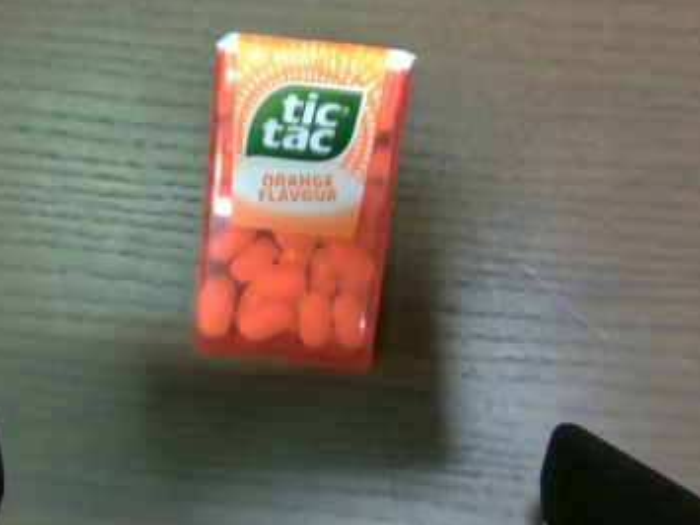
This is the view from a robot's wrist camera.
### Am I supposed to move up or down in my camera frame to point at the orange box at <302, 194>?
Up

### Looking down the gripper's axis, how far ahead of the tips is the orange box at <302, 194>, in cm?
4.5 centimetres

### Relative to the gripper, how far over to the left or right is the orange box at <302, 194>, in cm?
0.6 centimetres to the right

